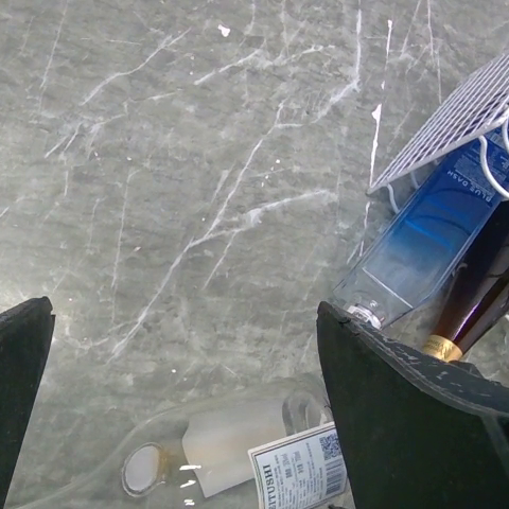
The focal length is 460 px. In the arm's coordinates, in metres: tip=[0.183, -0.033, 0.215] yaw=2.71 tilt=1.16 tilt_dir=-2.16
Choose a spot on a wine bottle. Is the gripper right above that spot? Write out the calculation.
Wine bottle: at (508, 257)
Where the gripper would land: (98, 345)
Error right in the picture ≈ 0.342 m
Error up in the picture ≈ 0.084 m
Picture right, in the arm's axes = (cos(yaw), sin(yaw)) = (cos(2.71), sin(2.71)) = (-0.908, 0.418)
Picture up, in the arm's axes = (-sin(yaw), cos(yaw)) = (-0.418, -0.908)
Move = error right × picture right + error up × picture up = 0.342 × (-0.908, 0.418) + 0.084 × (-0.418, -0.908) = (-0.346, 0.067) m
Target = tip + move = (0.183, -0.033) + (-0.346, 0.067) = (-0.163, 0.034) m
Distance to move = √((-0.346)² + 0.067²) = 0.352 m
Lined up (within 0.02 m)? 0.352 ≥ 0.02, so no
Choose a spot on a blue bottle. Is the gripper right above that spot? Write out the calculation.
Blue bottle: at (401, 270)
Where the gripper would land: (98, 345)
Error right in the picture ≈ 0.214 m
Error up in the picture ≈ 0.059 m
Picture right, in the arm's axes = (cos(yaw), sin(yaw)) = (cos(2.71), sin(2.71)) = (-0.908, 0.418)
Picture up, in the arm's axes = (-sin(yaw), cos(yaw)) = (-0.418, -0.908)
Move = error right × picture right + error up × picture up = 0.214 × (-0.908, 0.418) + 0.059 × (-0.418, -0.908) = (-0.219, 0.036) m
Target = tip + move = (0.183, -0.033) + (-0.219, 0.036) = (-0.036, 0.003) m
Distance to move = √((-0.219)² + 0.036²) = 0.222 m
Lined up (within 0.02 m)? 0.222 ≥ 0.02, so no
